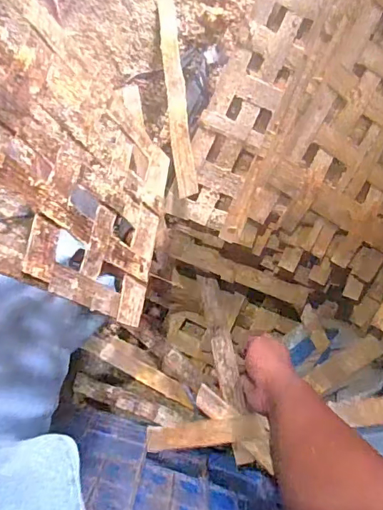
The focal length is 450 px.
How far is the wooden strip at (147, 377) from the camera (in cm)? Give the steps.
Endpoints: (87, 343), (193, 404)
Real size ≈ 19.7 cm
Size in pixels = √((193 - 87)² + (404 - 343)²) = 122 px
Distance = focal length × real size / size in pixels = 450 × 19.7 / 122 = 72.7 cm
